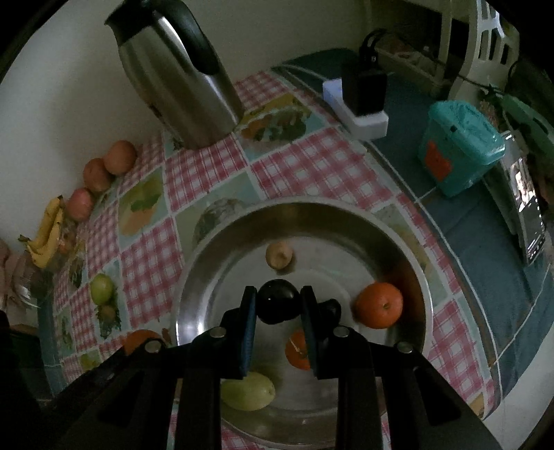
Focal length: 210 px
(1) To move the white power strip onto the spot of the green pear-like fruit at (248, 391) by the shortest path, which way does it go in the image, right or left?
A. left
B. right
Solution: A
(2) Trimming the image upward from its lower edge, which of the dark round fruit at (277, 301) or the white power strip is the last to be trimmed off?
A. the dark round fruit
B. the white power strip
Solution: B
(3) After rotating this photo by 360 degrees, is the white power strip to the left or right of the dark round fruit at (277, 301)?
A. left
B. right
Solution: B
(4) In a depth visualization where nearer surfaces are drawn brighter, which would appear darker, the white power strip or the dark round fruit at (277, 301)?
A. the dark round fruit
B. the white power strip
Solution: B
